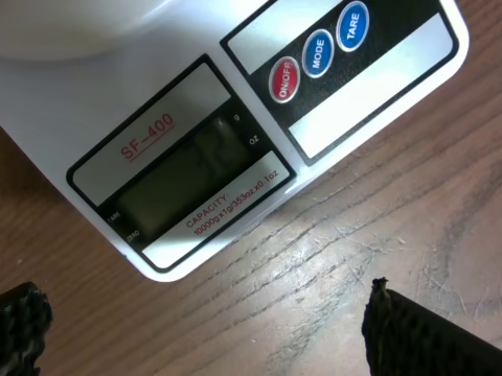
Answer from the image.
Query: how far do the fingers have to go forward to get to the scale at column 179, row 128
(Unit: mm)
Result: The axial distance from the jaws to the scale is 49 millimeters.
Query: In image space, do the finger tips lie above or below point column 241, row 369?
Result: In the photo, the finger tips are above point column 241, row 369.
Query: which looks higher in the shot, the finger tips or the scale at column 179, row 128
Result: In the shot, the scale at column 179, row 128 appears higher than the finger tips.
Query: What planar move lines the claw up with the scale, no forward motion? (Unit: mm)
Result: Depth aside, aligning with the scale needs a move of 10 millimeters to the left and 37 millimeters up.
